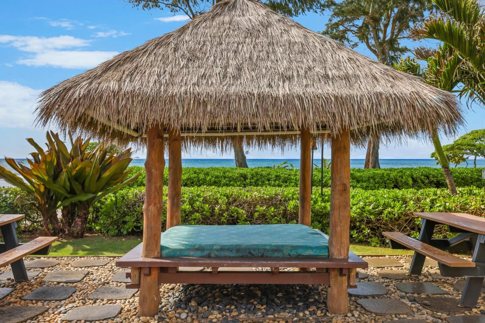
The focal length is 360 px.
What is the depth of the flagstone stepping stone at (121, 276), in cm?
429.3
